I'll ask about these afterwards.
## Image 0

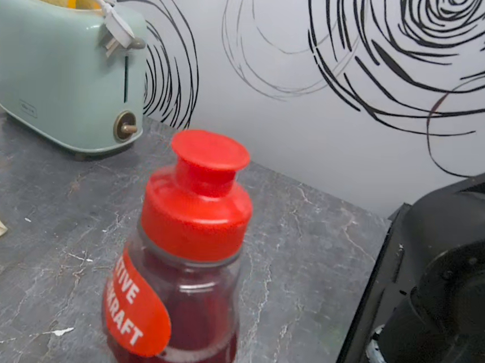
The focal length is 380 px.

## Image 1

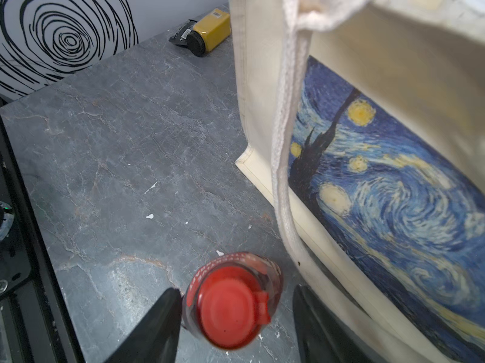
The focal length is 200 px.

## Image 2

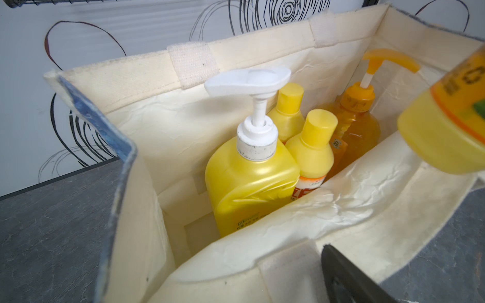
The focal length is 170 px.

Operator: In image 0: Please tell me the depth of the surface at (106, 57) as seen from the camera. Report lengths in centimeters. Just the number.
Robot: 44.2
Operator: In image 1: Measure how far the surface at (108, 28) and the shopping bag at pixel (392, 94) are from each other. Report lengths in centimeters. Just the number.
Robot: 61.0
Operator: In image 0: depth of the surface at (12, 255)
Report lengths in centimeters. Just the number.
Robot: 31.7
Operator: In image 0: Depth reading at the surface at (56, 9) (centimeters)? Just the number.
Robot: 43.4
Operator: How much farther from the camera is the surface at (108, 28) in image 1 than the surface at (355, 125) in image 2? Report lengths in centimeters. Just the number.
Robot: 22.9
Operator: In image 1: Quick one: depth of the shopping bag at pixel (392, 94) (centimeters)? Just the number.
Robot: 11.3
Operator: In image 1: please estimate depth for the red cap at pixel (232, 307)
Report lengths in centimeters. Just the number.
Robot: 7.7
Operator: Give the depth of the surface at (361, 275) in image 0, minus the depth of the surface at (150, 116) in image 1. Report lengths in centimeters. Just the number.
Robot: 6.2
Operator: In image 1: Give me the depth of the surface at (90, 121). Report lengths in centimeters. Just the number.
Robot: 37.0
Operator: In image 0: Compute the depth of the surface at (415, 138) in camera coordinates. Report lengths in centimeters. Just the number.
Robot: 57.7
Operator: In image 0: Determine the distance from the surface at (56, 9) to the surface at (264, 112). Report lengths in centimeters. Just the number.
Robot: 33.7
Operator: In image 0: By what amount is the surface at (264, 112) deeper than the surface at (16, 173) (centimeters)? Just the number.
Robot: 22.0
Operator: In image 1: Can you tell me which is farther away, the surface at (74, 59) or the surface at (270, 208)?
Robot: surface at (74, 59)
